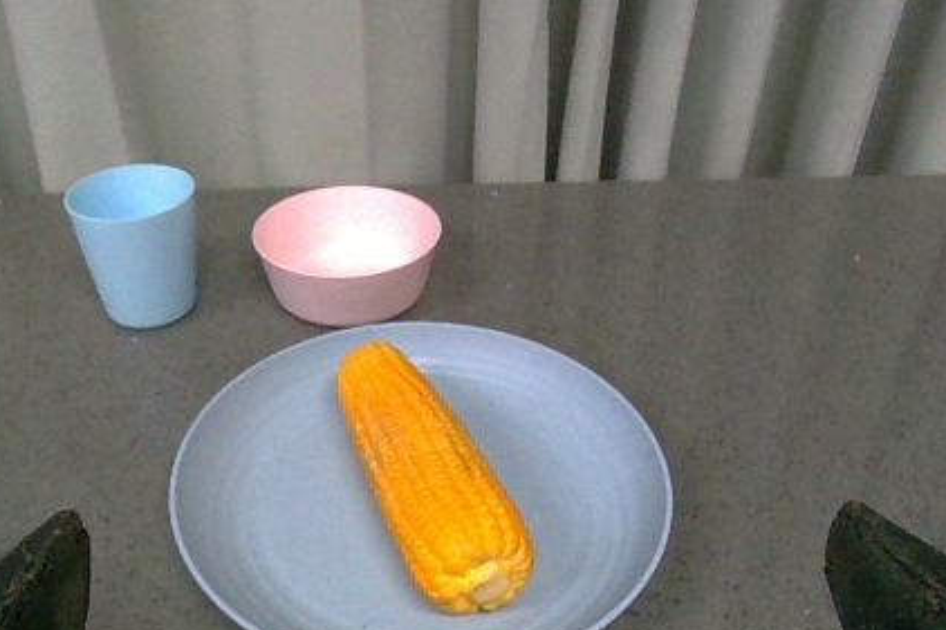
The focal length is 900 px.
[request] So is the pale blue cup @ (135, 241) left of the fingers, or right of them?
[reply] Left, as far as I can tell.
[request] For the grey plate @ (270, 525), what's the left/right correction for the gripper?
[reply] Looks like 2.3 inches to the left.
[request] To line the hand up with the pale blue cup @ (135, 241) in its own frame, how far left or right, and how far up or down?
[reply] Shift 5.9 inches to the left and 5.5 inches down.
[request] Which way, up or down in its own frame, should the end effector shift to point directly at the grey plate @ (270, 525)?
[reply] For pointing at the grey plate @ (270, 525), the required vertical shift in gripper coordinates is down.
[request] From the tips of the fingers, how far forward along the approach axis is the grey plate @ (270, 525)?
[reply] 9.0 inches.
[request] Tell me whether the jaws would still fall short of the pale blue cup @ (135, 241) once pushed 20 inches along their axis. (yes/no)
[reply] No.
